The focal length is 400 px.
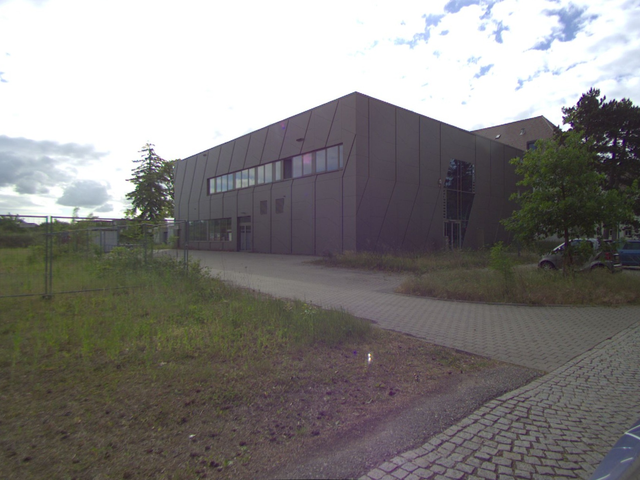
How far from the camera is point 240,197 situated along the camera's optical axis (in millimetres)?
35071

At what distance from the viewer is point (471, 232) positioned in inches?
1314

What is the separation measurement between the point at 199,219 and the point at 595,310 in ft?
126

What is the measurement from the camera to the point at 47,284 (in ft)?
37.4

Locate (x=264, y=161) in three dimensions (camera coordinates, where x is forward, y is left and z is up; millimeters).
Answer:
(32362, 4579, 6148)

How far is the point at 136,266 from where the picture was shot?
12146mm

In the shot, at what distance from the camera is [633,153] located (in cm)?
4268

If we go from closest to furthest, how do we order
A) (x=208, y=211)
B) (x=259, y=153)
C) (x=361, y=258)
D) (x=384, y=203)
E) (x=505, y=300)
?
(x=505, y=300), (x=361, y=258), (x=384, y=203), (x=259, y=153), (x=208, y=211)

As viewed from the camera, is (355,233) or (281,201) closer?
(355,233)

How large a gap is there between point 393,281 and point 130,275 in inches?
307

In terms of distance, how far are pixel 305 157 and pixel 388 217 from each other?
9.42 m

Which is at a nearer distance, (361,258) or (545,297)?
(545,297)

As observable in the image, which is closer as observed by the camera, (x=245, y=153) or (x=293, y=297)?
(x=293, y=297)

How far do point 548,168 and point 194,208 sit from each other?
36290mm

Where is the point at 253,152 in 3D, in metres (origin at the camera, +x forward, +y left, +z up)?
(33.39, 5.59, 7.09)

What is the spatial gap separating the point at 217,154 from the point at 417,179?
65.7 feet

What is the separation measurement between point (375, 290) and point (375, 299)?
1.46 m

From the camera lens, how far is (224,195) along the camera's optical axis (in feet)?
122

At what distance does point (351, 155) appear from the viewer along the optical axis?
24.6 m

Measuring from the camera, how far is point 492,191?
3582 centimetres

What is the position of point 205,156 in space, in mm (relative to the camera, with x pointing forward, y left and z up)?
(40089, 11570, 8119)

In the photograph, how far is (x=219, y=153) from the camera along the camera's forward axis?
37836 mm

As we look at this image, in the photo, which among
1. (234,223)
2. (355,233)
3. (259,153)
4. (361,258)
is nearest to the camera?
(361,258)
